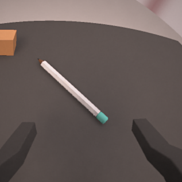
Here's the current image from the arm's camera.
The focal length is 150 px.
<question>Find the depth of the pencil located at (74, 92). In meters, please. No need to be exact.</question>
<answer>0.16 meters.</answer>
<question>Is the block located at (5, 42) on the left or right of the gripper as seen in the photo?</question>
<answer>Left.</answer>
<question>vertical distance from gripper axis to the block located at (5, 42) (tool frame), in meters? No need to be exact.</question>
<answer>Up: 0.06 meters.</answer>
